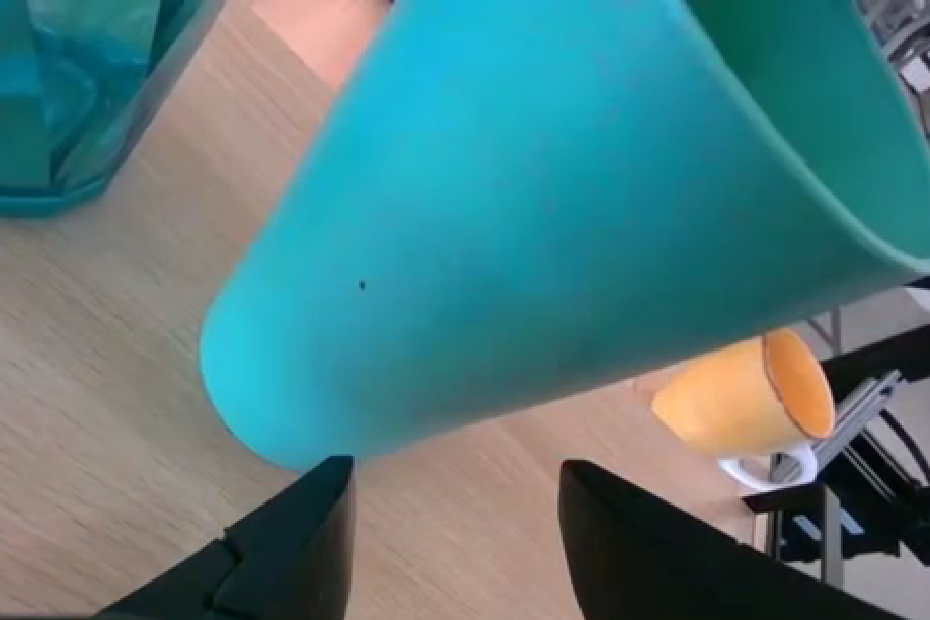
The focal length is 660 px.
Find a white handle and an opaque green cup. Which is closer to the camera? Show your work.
White handle: at (730, 465), depth ≈ 28.6 cm
Opaque green cup: at (612, 181), depth ≈ 6.6 cm
Depths: 6.6 < 28.6
Answer: opaque green cup
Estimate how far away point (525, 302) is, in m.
0.084
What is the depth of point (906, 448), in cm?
72.7
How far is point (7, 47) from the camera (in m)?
0.108
